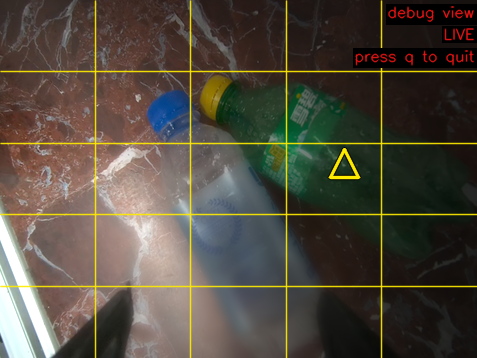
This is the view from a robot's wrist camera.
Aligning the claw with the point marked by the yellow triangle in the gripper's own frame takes 6.5 centimetres right and 3.8 centimetres up.
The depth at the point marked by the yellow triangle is 11.8 centimetres.
